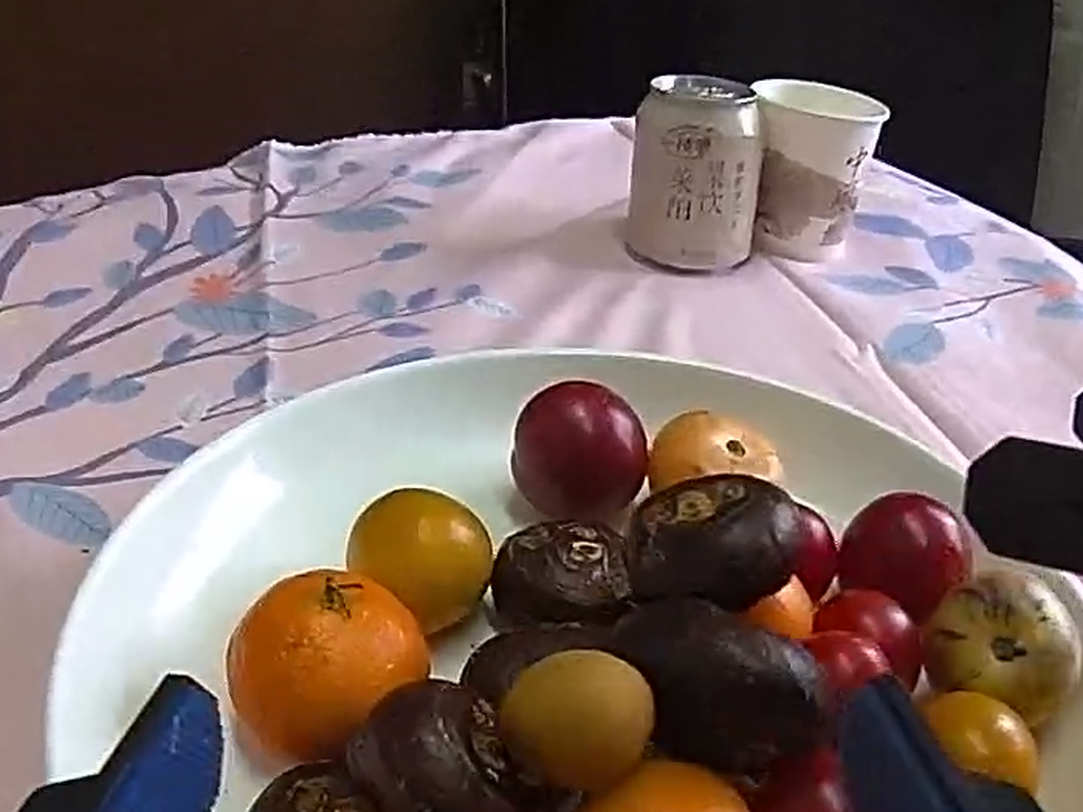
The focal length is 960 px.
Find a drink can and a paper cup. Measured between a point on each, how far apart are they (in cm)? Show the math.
Drink can: pixel (693, 161), depth ~ 43.9 cm
Paper cup: pixel (821, 134), depth ~ 44.2 cm
Offset across the image ~ 7.0 cm
Depth offset = 44.2 - 43.9 = 0.3 cm
Distance = sqrt(offset across the image**2 + depth offset**2) = sqrt(7.0**2 + 0.3**2) = 7.0 cm
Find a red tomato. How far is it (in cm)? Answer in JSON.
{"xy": [873, 615], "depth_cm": 22.1}
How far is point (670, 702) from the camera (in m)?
0.176
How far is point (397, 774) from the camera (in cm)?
16.3
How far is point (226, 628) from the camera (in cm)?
23.5
